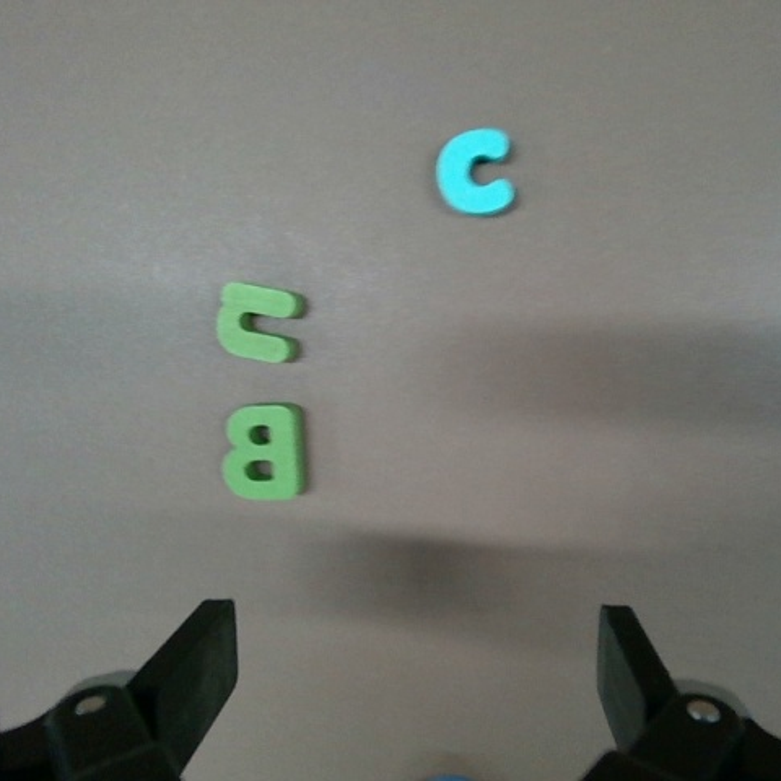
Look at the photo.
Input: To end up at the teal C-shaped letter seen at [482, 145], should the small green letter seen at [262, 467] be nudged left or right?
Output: right
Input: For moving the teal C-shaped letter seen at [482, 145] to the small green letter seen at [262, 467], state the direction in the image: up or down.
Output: down
